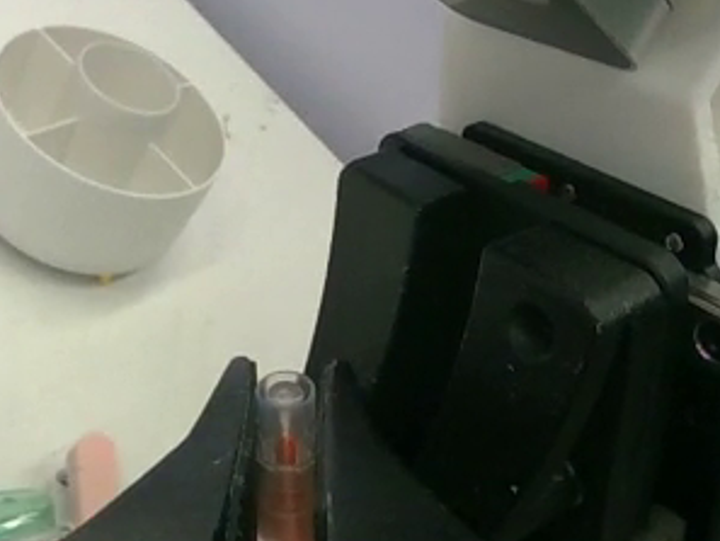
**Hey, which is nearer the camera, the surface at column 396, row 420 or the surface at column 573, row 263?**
The surface at column 573, row 263.

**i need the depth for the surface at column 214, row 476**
0.100 metres.

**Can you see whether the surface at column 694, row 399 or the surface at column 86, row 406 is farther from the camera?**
The surface at column 86, row 406.

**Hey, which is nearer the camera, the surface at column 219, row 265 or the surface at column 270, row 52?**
The surface at column 219, row 265.

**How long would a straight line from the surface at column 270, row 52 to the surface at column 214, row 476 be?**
0.838 metres.

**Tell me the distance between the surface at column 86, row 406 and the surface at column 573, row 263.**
0.459 metres.

